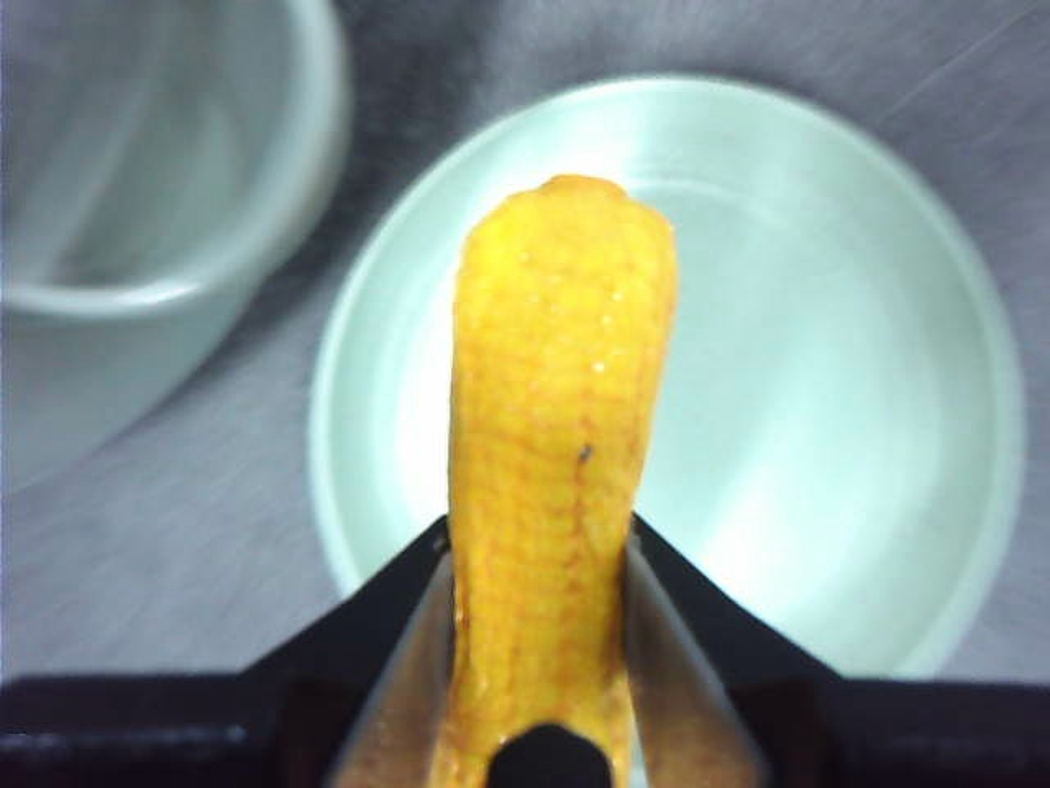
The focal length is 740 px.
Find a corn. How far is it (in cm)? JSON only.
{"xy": [566, 283], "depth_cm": 10.1}
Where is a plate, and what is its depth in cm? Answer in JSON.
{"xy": [832, 468], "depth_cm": 23.9}
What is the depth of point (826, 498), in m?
0.240
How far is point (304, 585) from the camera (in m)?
0.239
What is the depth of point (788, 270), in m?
0.235
